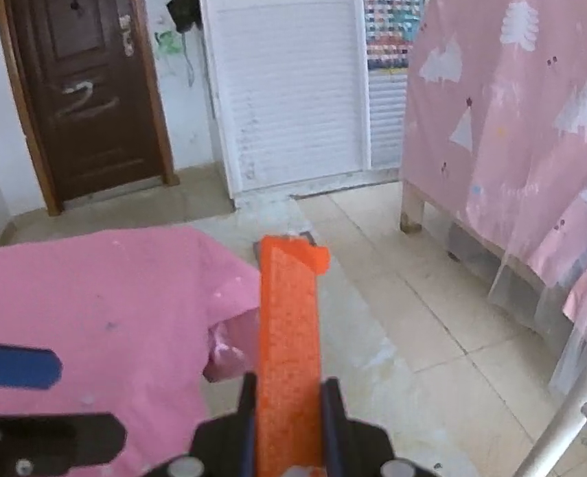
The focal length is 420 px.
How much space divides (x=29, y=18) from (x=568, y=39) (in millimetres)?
2624

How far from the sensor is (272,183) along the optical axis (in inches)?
86.12

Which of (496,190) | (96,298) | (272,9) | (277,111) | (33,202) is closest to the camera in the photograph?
(96,298)

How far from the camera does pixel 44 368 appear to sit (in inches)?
5.99

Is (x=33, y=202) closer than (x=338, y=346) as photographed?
No

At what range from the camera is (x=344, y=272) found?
5.320 ft

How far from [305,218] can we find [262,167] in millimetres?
357

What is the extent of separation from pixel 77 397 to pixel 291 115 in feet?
6.347

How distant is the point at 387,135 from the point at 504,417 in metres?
1.641

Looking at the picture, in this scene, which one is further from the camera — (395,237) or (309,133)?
(309,133)

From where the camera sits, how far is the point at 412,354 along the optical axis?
1216 mm

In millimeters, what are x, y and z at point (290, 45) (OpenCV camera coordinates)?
(-11, -916, 1859)

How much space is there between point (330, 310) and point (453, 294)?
45.2 centimetres

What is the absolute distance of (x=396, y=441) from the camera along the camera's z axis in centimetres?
95.8

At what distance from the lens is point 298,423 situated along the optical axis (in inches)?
3.89

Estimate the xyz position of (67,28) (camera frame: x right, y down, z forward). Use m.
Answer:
(-1.315, -1.295, 2.037)

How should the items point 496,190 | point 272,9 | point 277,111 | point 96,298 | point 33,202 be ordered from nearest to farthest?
point 96,298 < point 496,190 < point 272,9 < point 277,111 < point 33,202

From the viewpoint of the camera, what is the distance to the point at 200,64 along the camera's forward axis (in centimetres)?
228.8

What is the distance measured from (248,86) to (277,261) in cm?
192.6

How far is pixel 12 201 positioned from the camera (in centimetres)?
234.5

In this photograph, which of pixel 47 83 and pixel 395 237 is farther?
pixel 47 83

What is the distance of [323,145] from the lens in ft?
7.082

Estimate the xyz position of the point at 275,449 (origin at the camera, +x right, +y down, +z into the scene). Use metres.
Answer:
(-0.004, 0.050, 0.093)
